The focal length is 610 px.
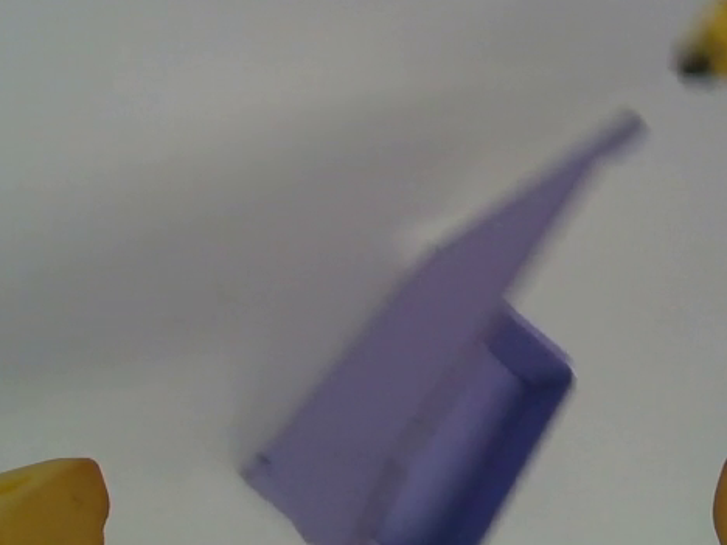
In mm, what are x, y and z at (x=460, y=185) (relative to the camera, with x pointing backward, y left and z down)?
(-406, -65, -58)

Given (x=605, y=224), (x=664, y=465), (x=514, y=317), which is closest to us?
(x=514, y=317)

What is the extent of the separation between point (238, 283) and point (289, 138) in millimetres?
102

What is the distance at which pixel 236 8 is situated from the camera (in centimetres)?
40.7

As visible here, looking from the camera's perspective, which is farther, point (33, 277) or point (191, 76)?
point (191, 76)

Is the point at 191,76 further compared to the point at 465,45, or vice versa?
the point at 465,45

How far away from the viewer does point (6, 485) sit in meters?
0.084

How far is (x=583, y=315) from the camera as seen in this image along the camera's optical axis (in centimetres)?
39.5

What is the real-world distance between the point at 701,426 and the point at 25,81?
0.460 metres

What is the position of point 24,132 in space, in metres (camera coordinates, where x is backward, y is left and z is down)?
(-0.328, 0.181, -0.074)

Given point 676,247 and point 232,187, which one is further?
point 676,247

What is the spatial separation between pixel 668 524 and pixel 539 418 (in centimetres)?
11.6

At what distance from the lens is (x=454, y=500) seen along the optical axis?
0.320 meters

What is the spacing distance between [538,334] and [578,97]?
247 millimetres

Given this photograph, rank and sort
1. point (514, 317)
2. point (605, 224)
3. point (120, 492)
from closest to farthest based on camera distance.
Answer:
1. point (120, 492)
2. point (514, 317)
3. point (605, 224)

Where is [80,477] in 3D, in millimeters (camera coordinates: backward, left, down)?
(-90, 41, 30)

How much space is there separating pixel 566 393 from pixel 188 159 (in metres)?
0.247

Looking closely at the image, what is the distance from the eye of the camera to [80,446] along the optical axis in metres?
0.279

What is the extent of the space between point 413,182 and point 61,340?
223 mm

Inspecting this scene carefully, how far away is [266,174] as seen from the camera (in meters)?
0.364

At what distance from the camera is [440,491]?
32.0 centimetres

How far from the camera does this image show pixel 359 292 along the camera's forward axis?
13.88 inches

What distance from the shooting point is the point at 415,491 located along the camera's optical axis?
1.039ft
